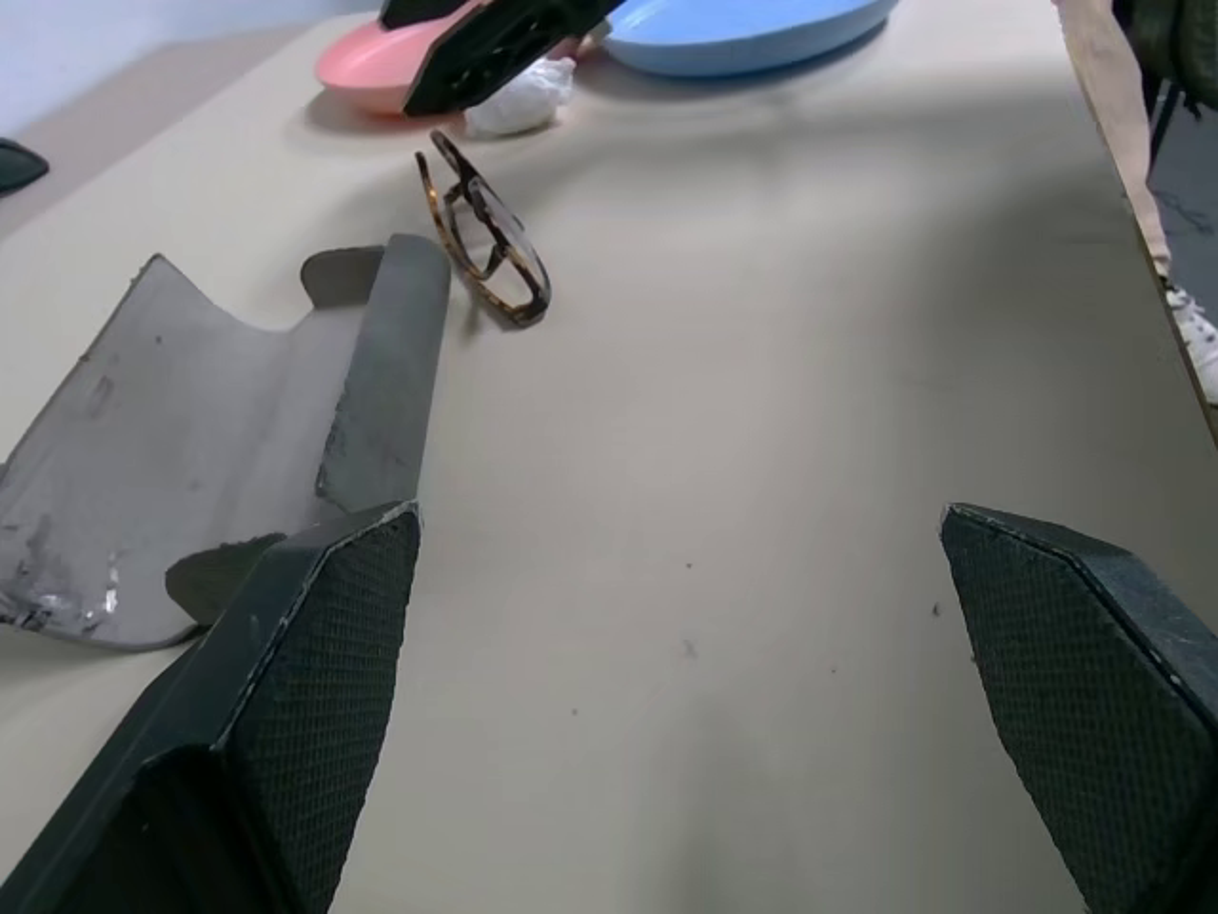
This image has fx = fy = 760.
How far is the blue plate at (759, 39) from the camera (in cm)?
42.8
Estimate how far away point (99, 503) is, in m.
0.230
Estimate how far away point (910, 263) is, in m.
0.264
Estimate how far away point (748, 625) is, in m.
0.176
